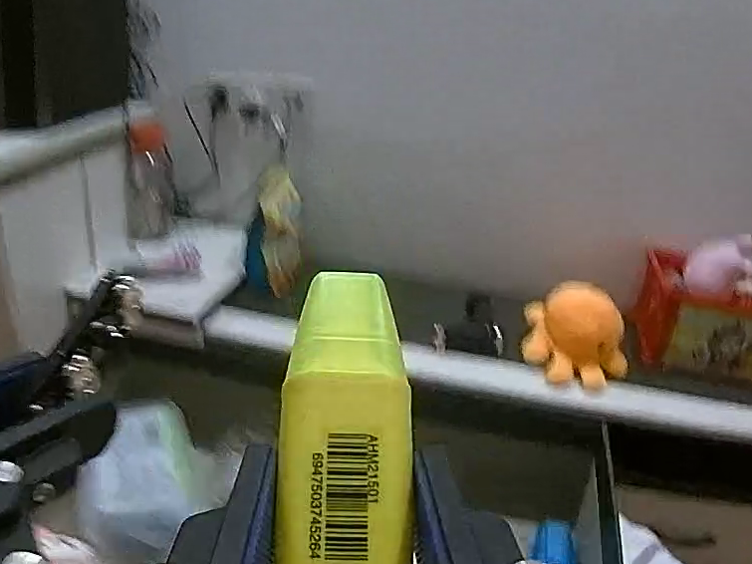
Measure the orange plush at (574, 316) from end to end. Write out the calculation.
True size ≈ 15.9 cm
Opposite edges: (574, 282), (574, 375)
Size in the image = 375 - 282 = 93 px
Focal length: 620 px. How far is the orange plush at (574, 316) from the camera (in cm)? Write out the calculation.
Distance from the camera = focal length * true size / size in the image = 620 * 15.9 / 93 = 106.0 cm
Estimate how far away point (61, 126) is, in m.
1.081
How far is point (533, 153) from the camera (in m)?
1.155
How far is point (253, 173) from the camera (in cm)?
131.8
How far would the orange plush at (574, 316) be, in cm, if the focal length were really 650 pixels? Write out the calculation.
Distance from the camera = focal length * true size / size in the image = 650 * 15.9 / 93 = 111.1 cm
